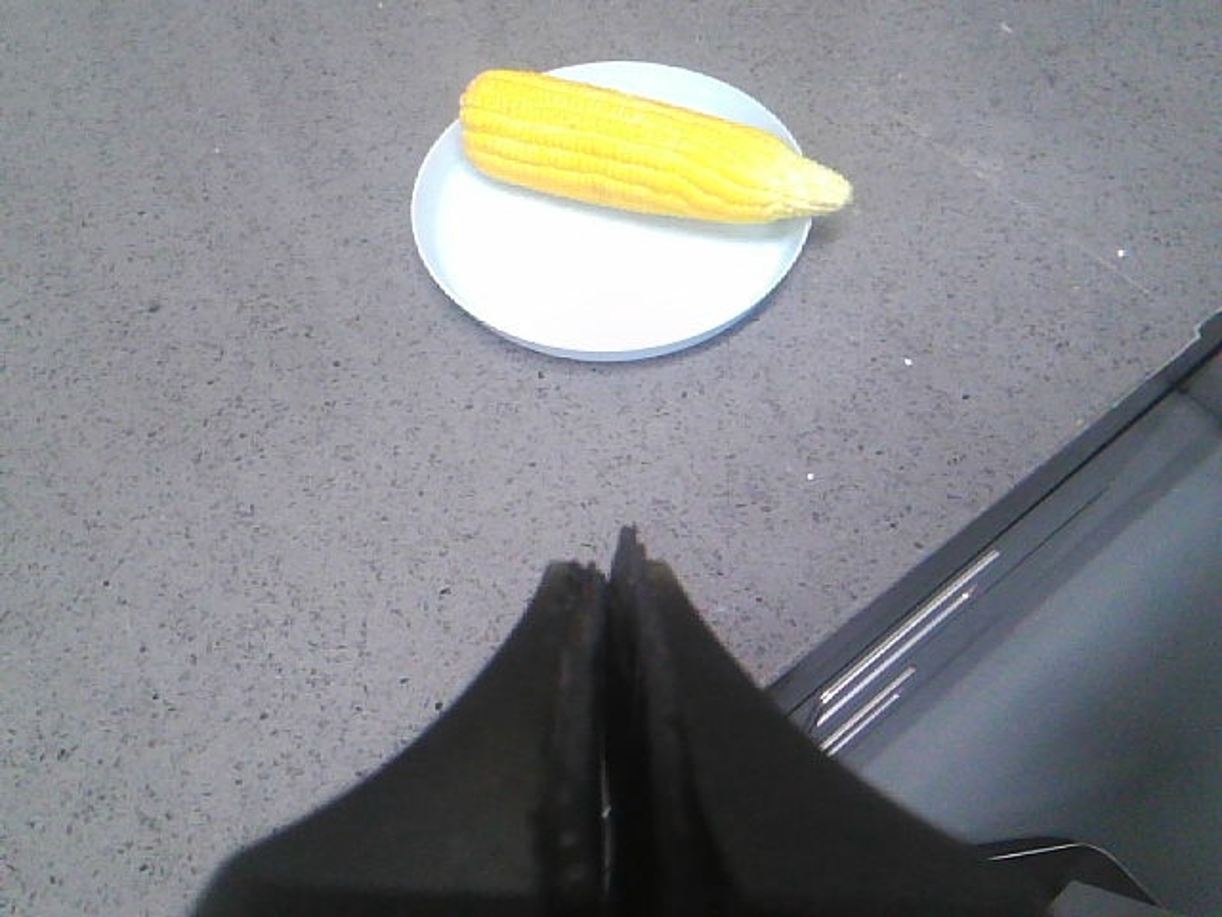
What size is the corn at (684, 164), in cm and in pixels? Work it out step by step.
Actual size ~ 17.6 cm
Endpoints: (461, 114), (847, 202)
Apparent size = sqrt((847 - 461)**2 + (202 - 114)**2) = 396 px
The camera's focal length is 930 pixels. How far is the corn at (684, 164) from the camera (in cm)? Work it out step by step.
Distance from the camera = focal length * actual size / apparent size = 930 * 17.6 / 396 = 41.3 cm
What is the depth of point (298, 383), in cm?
39.9
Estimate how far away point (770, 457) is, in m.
0.371
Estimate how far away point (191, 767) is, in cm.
31.4
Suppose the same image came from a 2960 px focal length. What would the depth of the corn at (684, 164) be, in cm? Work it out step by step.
Distance from the camera = focal length * actual size / apparent size = 2960 * 17.6 / 396 = 131.6 cm
